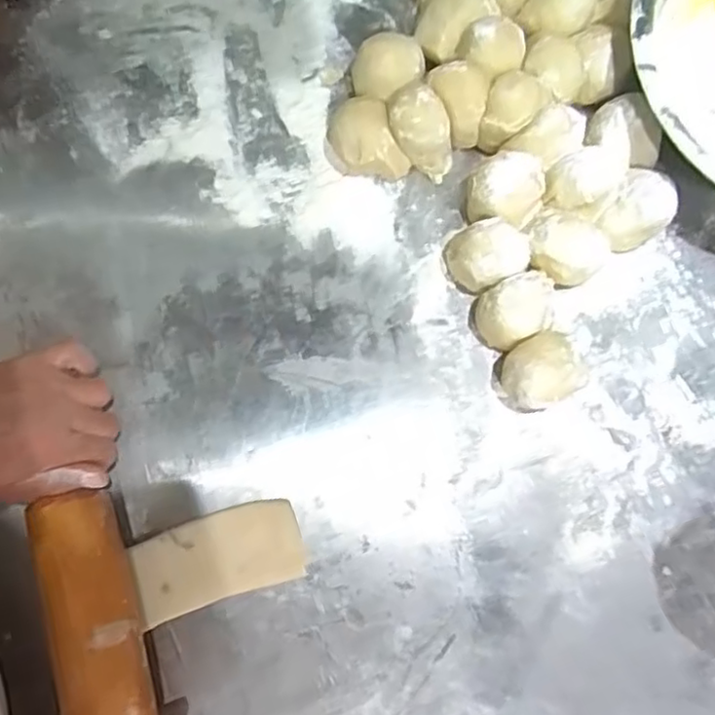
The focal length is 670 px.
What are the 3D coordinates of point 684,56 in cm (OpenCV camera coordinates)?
(25.8, -23.8, 52.6)

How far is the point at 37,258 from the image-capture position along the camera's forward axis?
0.511 meters

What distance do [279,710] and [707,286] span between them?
44.6 centimetres

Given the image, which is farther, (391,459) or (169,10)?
(169,10)

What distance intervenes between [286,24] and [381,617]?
474mm

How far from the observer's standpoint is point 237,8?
0.564m

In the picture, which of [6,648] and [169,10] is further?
[169,10]

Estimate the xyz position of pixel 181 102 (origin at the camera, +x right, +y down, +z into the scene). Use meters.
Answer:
(-0.142, -0.205, 0.537)

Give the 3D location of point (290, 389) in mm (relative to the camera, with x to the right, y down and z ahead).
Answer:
(-50, 24, 497)

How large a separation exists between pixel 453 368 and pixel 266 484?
0.163m

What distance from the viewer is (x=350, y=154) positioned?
1.612ft

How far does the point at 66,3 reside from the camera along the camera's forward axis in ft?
1.817

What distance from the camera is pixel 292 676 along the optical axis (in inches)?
18.17

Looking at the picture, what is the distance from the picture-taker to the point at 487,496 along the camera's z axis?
48.6cm

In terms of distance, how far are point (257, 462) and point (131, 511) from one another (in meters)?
0.096

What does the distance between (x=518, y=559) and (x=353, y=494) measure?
0.418 feet

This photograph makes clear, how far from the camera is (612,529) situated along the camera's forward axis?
0.482 metres

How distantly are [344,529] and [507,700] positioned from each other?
0.162 m

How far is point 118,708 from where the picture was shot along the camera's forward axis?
406 millimetres

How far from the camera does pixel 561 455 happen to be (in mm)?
492

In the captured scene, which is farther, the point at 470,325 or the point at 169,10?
the point at 169,10
